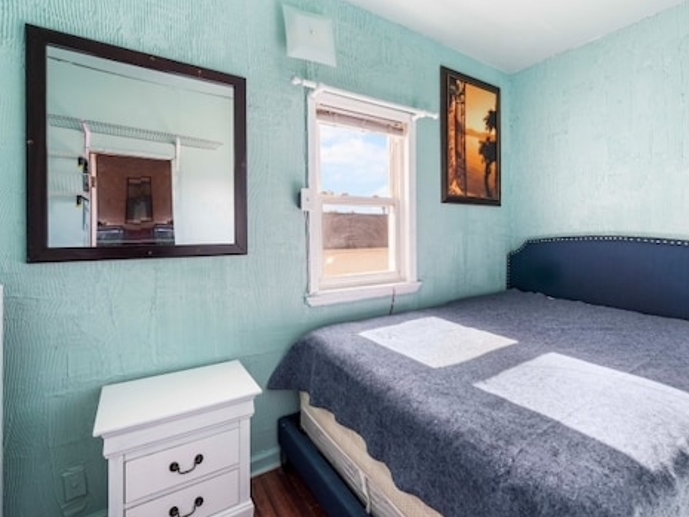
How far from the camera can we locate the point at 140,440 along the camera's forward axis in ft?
4.42

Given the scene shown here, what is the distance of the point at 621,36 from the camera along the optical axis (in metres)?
2.23

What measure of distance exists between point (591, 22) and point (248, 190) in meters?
2.53

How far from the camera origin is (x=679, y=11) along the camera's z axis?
6.38 feet

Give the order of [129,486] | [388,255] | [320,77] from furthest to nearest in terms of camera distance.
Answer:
[388,255] > [320,77] > [129,486]

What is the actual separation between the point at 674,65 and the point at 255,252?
2.80 m

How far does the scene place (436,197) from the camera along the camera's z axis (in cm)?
257

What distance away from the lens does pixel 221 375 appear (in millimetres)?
1704

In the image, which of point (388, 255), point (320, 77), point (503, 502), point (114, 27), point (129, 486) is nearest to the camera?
point (503, 502)

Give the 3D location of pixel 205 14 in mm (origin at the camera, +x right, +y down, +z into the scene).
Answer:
(-667, -1199, 1756)

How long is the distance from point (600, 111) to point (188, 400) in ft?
10.2

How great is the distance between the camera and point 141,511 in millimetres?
1375

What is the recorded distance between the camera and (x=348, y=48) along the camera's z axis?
2.15 m

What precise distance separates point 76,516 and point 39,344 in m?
0.74

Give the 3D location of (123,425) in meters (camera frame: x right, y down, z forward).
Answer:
(-0.73, 0.56, 1.31)

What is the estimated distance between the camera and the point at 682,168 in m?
2.00

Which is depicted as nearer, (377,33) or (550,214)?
(377,33)

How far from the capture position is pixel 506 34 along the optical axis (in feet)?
7.80

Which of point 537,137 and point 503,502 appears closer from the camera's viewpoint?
point 503,502

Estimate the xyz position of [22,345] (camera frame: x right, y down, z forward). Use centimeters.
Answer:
(-122, 33, 151)

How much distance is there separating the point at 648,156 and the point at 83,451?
3.48 metres

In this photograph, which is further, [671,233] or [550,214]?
[550,214]

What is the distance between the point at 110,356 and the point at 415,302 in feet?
5.73
